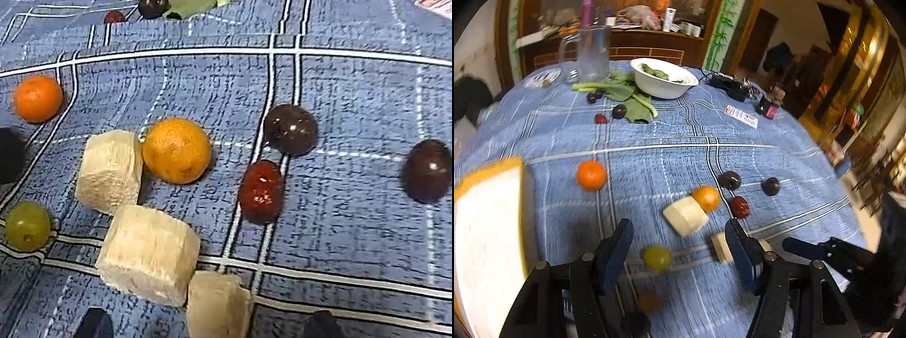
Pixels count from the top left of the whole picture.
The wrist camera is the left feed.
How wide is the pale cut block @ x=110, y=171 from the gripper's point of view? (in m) 0.030 metres
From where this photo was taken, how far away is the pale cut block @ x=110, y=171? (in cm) 17.8 centimetres
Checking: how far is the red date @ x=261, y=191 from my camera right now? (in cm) 16.9 centimetres
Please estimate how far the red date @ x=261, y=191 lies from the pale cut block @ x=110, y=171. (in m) 0.067 metres
